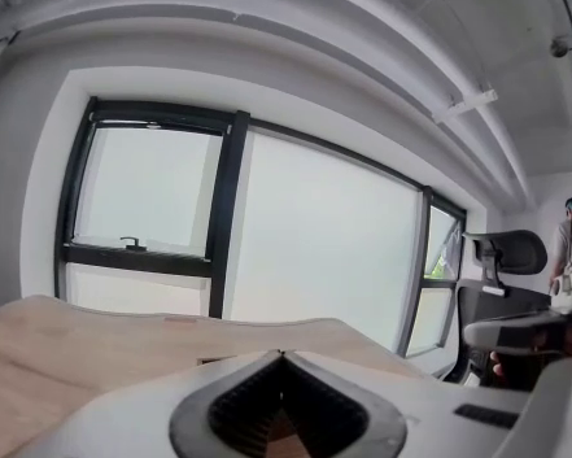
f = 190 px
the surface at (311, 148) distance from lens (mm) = 1296
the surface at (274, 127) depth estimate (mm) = 1157
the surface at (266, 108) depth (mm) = 1014
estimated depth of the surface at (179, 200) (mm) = 1005
